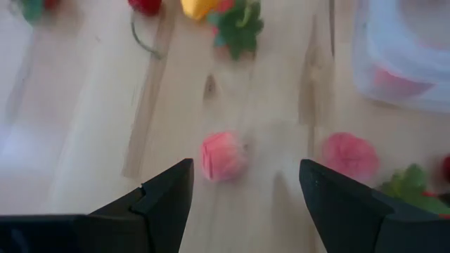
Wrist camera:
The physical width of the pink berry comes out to 0.024 meters.
